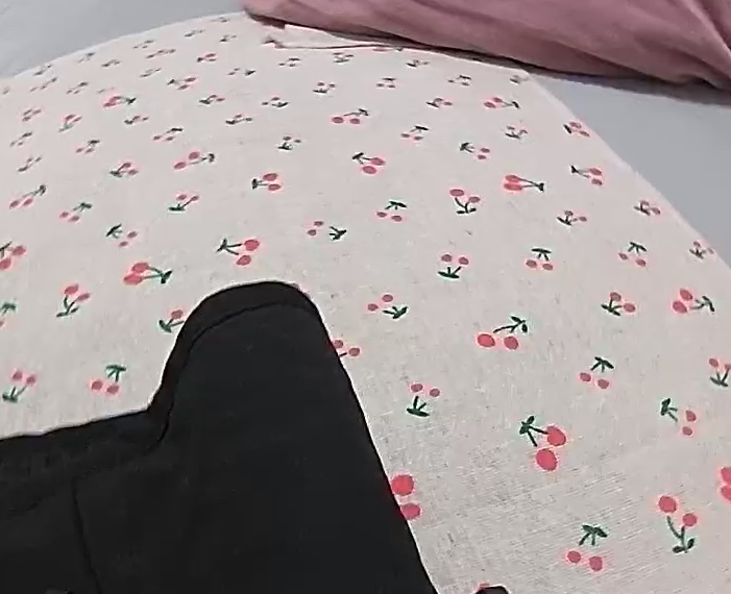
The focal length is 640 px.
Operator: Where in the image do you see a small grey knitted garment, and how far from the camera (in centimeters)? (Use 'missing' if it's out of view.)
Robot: missing
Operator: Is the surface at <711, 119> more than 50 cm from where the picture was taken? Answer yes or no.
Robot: no
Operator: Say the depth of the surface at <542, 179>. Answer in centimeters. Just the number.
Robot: 27.1
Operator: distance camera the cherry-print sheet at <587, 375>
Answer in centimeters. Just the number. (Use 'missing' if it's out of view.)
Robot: 19.4
